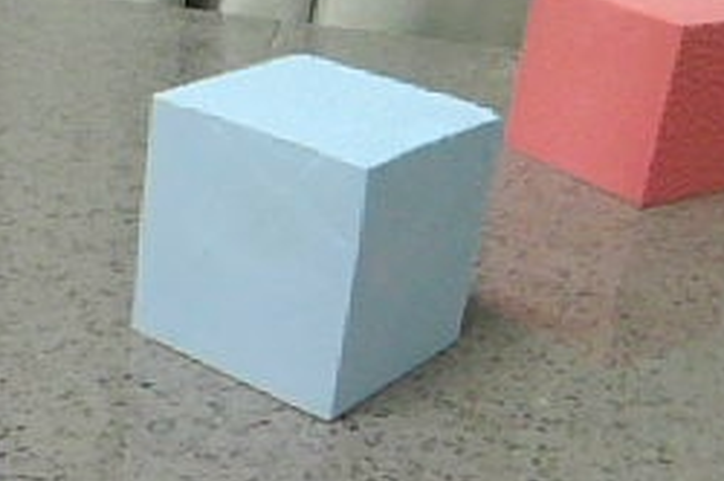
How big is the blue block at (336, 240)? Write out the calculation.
Physical size ≈ 8.3 cm
Endpoints: (141, 197), (472, 270)
Size in the image = √((472 - 141)² + (270 - 197)²) = 339 px
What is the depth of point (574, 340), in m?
0.367
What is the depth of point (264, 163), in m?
0.313
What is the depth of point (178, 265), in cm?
33.6
